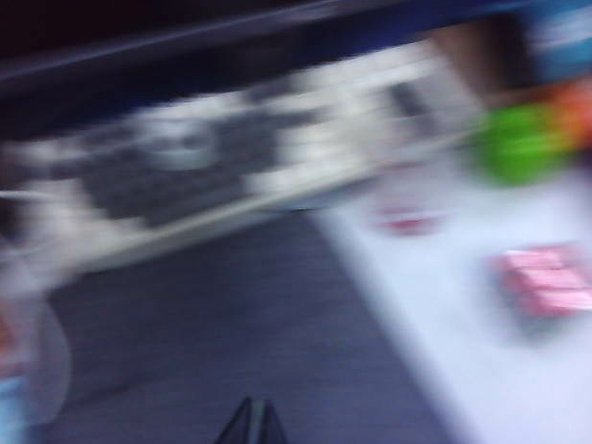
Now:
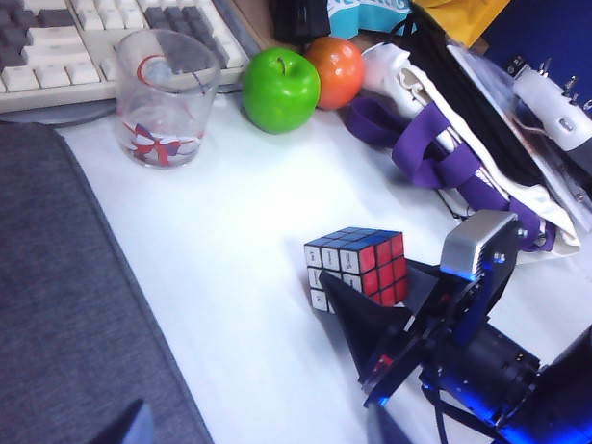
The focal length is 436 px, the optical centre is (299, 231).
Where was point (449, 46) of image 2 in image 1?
out of view
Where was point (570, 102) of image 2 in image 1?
out of view
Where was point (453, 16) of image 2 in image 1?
out of view
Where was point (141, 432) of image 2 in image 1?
on the gripper
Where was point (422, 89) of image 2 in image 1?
out of view
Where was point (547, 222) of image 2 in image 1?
out of view
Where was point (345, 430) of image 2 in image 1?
out of view
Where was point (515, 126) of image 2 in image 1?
out of view
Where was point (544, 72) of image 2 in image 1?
out of view
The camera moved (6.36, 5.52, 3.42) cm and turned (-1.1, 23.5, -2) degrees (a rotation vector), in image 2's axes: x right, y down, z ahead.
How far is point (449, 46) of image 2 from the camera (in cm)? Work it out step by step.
Same point in image 1: out of view, so can't triangulate
Depth by eye ≈ 55.9 cm
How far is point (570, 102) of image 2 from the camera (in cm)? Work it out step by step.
Same point in image 1: out of view, so can't triangulate
Depth by eye ≈ 51.2 cm
